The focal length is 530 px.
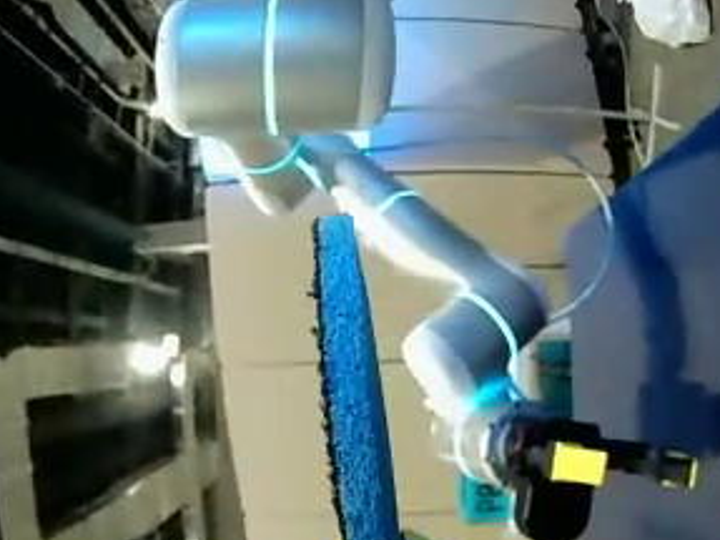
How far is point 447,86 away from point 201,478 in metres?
5.74

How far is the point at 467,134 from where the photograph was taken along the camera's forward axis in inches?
86.78

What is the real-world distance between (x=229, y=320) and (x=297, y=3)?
2043 millimetres

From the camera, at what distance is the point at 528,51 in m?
2.32

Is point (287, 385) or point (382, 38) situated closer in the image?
point (382, 38)

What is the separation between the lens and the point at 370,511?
76 mm

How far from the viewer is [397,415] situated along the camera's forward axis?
230.9 centimetres

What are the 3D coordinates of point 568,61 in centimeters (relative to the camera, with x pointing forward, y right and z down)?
(232.0, 99.4, -104.5)

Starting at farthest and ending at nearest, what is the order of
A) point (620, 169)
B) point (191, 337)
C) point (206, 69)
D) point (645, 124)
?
point (191, 337)
point (620, 169)
point (645, 124)
point (206, 69)

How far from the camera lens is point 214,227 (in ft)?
7.37

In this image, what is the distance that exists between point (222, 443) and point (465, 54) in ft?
18.19

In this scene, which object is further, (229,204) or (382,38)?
(229,204)

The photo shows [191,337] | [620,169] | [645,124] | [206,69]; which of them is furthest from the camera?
[191,337]

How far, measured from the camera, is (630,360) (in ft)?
2.44

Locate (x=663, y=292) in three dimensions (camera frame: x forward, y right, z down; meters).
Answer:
(0.640, 0.413, 0.022)

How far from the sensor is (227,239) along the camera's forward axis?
2251 millimetres

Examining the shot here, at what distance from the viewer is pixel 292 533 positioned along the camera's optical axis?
235.0 cm

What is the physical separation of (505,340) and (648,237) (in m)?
0.31

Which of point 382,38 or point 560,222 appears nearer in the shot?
point 382,38

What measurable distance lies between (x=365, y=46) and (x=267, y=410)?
2.16 meters

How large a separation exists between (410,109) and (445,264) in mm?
1733

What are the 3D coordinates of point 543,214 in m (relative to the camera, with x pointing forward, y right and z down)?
(2.188, 0.783, -0.249)

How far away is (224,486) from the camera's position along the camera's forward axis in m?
6.17
